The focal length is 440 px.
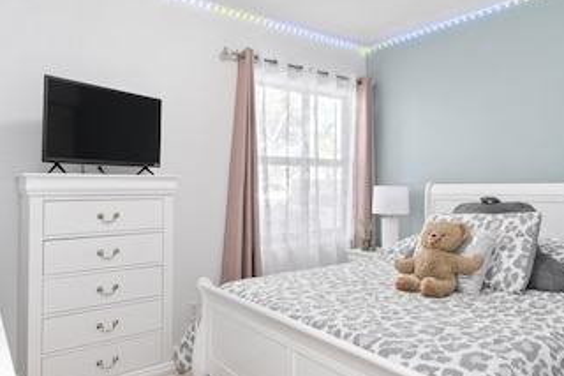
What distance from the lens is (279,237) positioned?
3.47m

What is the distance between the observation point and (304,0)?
310 cm

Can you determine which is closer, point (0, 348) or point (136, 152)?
point (0, 348)

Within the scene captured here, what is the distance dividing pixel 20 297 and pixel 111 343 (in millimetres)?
529

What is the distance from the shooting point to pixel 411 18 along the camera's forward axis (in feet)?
11.3

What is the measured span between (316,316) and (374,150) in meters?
2.61

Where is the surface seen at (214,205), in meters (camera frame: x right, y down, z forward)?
(-0.51, 0.13, 3.17)

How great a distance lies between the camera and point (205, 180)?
3.13 metres

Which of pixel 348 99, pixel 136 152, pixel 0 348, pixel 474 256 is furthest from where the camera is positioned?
pixel 348 99

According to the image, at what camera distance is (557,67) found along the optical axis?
2.91 m

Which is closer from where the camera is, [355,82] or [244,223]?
[244,223]

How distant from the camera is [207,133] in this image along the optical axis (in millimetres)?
3138

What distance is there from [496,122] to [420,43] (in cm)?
97

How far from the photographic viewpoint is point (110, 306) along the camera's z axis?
2.22 meters

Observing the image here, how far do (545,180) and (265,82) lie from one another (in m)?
2.06

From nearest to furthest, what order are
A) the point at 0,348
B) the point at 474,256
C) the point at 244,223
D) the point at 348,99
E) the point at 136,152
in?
the point at 0,348 → the point at 474,256 → the point at 136,152 → the point at 244,223 → the point at 348,99

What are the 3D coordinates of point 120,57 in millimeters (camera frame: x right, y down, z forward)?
(-1033, -823, 2755)

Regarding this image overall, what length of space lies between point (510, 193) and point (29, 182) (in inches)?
114

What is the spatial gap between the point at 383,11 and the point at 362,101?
33.5 inches

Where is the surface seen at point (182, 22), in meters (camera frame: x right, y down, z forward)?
(-0.70, -1.14, 3.01)

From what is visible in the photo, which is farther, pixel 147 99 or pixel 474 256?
pixel 147 99

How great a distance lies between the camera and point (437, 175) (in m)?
3.54

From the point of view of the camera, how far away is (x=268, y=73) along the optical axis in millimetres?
3401
